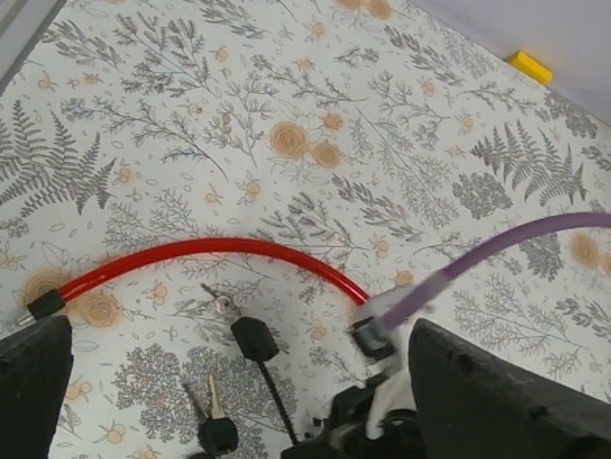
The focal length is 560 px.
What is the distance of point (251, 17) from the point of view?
583 mm

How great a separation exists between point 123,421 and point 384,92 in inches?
16.61

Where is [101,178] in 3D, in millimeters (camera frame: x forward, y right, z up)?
(471, -177, 44)

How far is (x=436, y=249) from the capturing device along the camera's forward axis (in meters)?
0.583

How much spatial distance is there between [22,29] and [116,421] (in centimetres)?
35.8

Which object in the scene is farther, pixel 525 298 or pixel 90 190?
pixel 525 298

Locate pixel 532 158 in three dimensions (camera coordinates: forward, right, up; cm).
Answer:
(67.2, 25.4, 7.9)

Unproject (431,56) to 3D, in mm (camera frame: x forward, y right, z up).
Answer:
(661, 139, 193)

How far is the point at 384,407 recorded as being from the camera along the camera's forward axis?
1.027 ft

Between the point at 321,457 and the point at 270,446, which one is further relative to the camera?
the point at 270,446

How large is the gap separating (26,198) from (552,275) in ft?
1.749

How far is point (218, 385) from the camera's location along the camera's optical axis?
1.500ft

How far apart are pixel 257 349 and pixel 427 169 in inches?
10.88

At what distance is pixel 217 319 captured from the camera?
47.3 cm

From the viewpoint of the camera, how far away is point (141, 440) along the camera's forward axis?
0.420m

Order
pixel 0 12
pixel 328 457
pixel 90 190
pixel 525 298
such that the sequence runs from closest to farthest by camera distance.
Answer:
pixel 328 457
pixel 90 190
pixel 0 12
pixel 525 298

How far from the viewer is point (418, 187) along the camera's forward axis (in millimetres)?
597

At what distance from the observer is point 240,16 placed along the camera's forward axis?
579mm

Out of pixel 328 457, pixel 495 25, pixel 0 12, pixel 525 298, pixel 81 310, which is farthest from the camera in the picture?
pixel 495 25

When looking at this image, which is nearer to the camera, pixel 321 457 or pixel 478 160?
pixel 321 457

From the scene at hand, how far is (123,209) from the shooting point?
0.470m

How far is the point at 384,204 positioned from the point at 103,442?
1.119ft

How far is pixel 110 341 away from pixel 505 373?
1.272 ft
